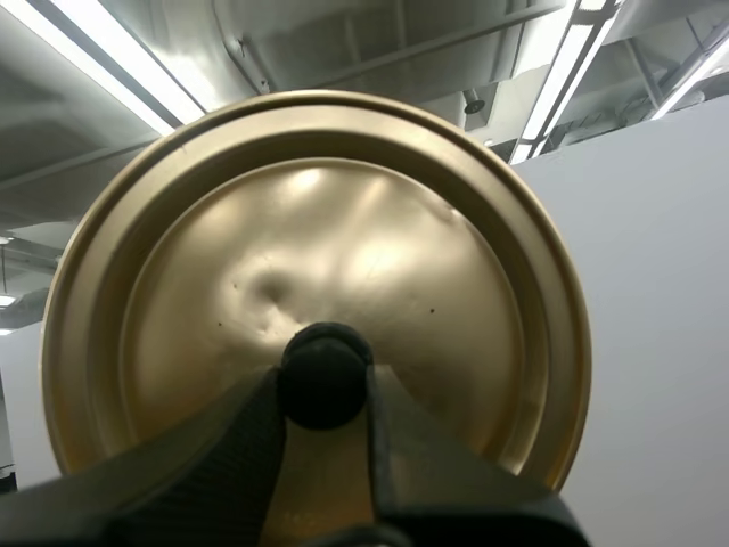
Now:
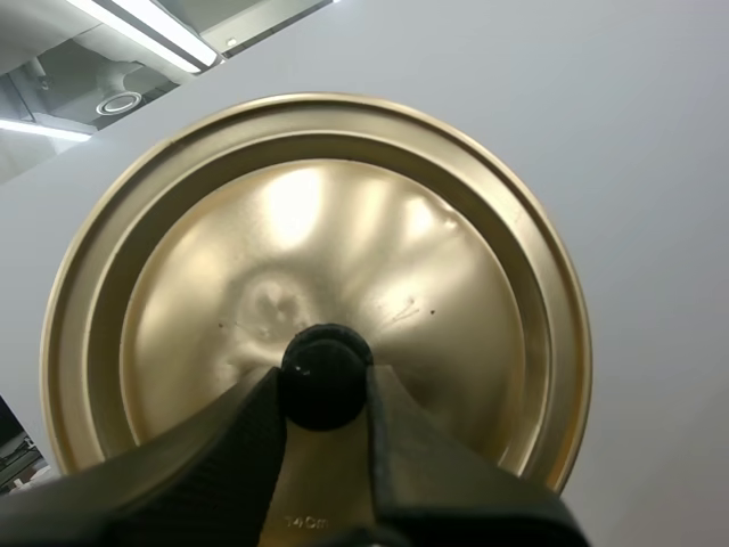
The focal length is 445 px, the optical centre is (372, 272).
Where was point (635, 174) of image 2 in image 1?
[692, 382]
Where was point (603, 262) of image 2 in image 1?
[662, 471]
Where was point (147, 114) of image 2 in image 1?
hidden
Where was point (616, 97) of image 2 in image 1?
[669, 305]
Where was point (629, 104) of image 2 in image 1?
[682, 313]
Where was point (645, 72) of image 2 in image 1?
[696, 287]
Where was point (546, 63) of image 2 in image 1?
[600, 267]
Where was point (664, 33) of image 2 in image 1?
[712, 256]
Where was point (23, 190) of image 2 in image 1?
hidden
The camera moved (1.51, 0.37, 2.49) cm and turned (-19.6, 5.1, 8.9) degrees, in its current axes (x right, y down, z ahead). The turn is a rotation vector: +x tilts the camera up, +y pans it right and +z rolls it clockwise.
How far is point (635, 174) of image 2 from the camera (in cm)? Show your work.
Same point in image 1: (692, 382)
Lens distortion: small
With the camera's turn undone = (692, 382) rotated by (19.6, -5.1, -8.9) degrees = (634, 182)
Disparity in y = 182 − 174 = 8 px, too small to triangulate
Estimated depth ≈ 41.9 cm
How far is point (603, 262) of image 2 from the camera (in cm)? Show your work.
Same point in image 1: (662, 471)
Lens distortion: small
With the camera's turn undone = (662, 471) rotated by (19.6, -5.1, -8.9) degrees = (604, 264)
Disparity in y = 264 − 262 = 2 px, too small to triangulate
Estimated depth ≈ 43.8 cm
